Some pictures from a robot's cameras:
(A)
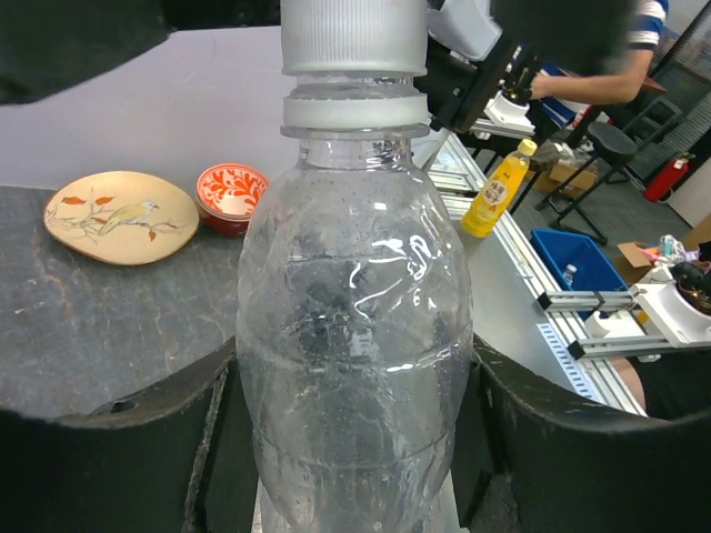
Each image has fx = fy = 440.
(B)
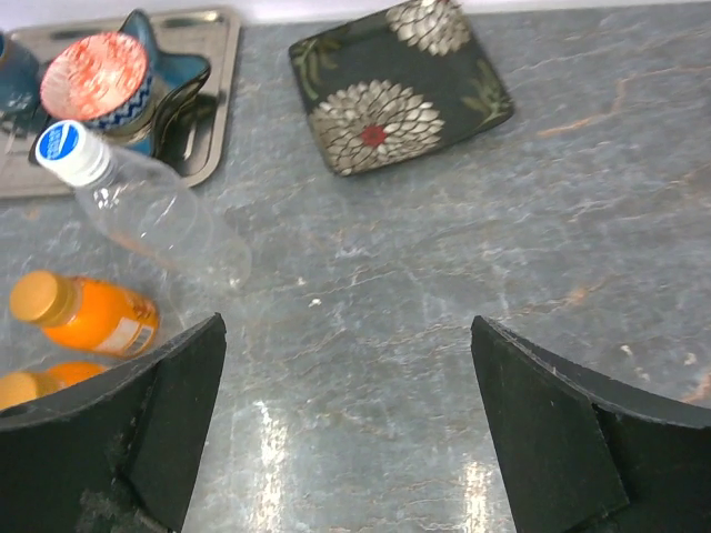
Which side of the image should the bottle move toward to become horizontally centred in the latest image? right
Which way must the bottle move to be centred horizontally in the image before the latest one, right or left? left
